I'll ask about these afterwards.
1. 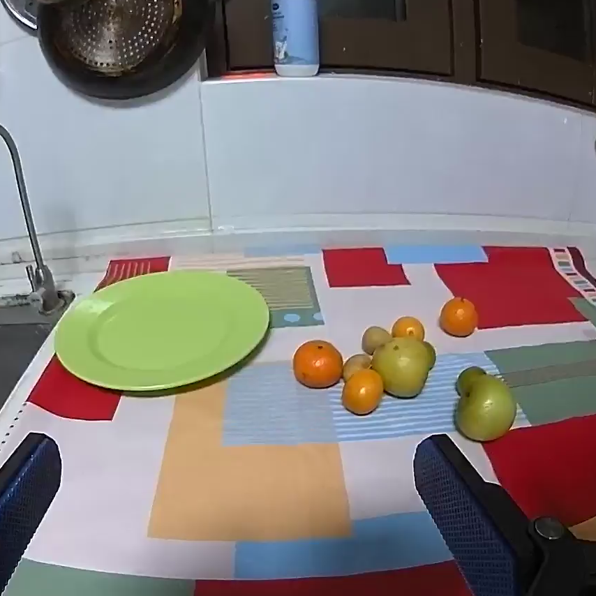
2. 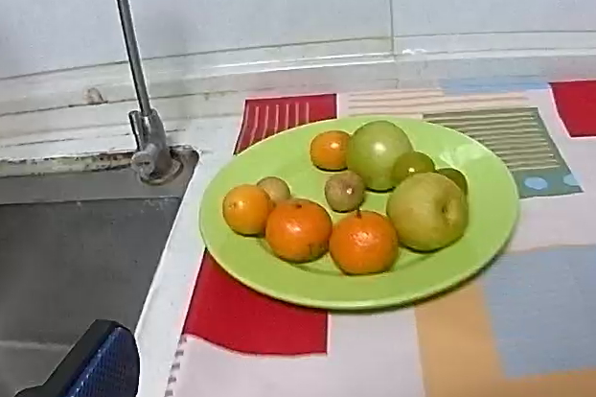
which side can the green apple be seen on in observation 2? Right.
